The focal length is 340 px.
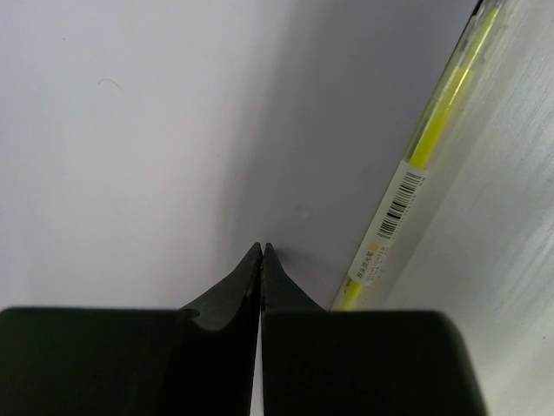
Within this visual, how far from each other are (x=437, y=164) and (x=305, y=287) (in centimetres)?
7.3

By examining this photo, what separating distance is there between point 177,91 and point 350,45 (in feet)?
0.256

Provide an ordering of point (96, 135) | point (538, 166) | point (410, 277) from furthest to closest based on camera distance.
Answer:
point (96, 135), point (410, 277), point (538, 166)

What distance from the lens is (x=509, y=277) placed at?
4.33 inches

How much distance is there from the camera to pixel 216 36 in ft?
0.440

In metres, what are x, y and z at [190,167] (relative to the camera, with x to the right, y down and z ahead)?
(-0.040, -0.019, 0.160)

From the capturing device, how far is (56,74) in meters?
0.189

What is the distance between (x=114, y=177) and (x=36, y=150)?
0.245 ft

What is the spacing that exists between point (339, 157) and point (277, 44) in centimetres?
4.6

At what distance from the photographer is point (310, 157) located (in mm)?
130

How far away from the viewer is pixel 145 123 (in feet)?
0.543

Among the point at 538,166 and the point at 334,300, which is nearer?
the point at 538,166

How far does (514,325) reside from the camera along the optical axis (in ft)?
0.371

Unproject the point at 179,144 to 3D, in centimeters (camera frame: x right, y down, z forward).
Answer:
(-4.5, -2.9, 15.9)

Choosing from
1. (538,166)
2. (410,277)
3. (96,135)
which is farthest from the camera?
(96,135)

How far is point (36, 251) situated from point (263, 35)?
246 mm

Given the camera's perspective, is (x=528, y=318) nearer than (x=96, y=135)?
Yes

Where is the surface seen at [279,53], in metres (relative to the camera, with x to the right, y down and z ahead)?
(0.001, -0.056, 0.124)

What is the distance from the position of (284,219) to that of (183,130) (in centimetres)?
6.2

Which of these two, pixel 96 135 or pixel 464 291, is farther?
pixel 96 135

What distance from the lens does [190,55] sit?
142 millimetres

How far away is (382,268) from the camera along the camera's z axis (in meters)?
0.130

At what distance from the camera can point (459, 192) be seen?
0.110 meters
